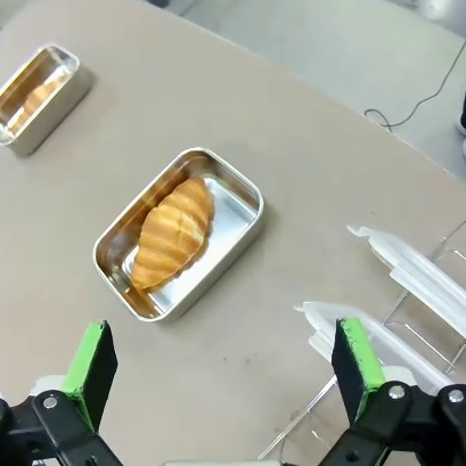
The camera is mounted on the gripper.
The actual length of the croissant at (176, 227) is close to 13.1cm.
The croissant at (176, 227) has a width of 7.3cm.
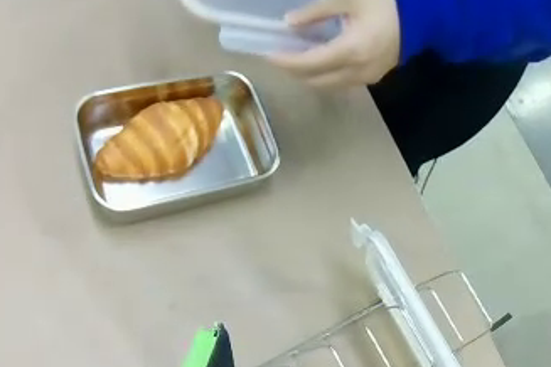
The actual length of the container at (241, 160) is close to 19.1cm.
